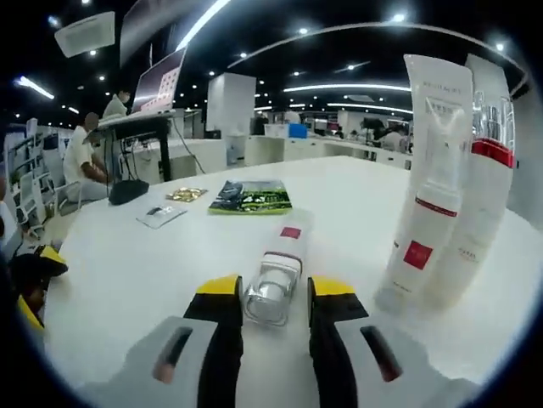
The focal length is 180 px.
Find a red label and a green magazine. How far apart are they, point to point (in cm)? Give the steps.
Red label: at (291, 232), depth ≈ 14.4 cm
Green magazine: at (250, 195), depth ≈ 29.1 cm
Gap across the image ≈ 6.2 cm
Depth gap = 29.1 - 14.4 = 14.7 cm
Distance = sqrt(gap across the image^2 + depth gap^2) = sqrt(6.2^2 + 14.7^2) = 16.0 cm
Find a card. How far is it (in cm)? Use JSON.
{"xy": [159, 215], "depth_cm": 22.3}
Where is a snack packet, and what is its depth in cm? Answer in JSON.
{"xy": [188, 194], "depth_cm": 30.3}
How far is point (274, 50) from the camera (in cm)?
284.6
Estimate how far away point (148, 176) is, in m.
1.333
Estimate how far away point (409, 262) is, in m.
0.079
